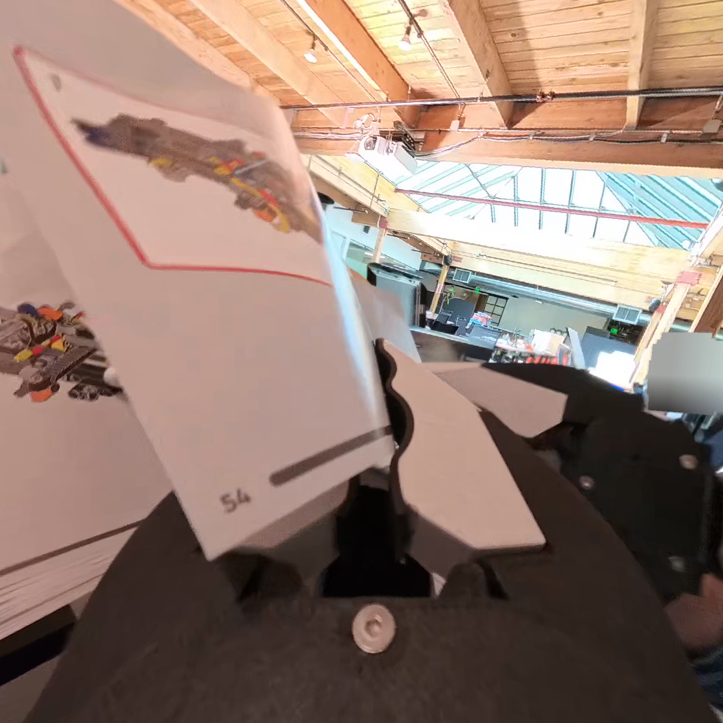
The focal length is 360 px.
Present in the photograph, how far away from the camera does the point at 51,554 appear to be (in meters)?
0.141

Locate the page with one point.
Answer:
[228,324]

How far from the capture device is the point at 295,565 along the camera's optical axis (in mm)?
65

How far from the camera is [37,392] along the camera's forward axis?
6.33 inches

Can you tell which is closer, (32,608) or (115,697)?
(115,697)

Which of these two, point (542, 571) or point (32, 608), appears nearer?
point (542, 571)

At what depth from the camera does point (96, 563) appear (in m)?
0.146

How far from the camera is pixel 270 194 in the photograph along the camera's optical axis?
0.300ft

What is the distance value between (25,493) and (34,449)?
18mm

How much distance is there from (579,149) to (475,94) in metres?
1.350

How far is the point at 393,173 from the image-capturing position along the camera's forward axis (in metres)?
4.736

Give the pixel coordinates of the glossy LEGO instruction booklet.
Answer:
(7,416)

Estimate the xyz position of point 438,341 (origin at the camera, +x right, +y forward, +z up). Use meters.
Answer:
(0.142, 0.642, 0.035)

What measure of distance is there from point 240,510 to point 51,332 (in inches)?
6.94

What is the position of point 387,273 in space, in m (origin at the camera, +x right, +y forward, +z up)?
(0.067, 0.878, 0.214)

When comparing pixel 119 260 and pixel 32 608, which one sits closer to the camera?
pixel 119 260

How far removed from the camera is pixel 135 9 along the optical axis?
4333 millimetres

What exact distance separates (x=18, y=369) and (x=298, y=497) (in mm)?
169

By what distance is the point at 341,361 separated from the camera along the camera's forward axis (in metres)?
0.087
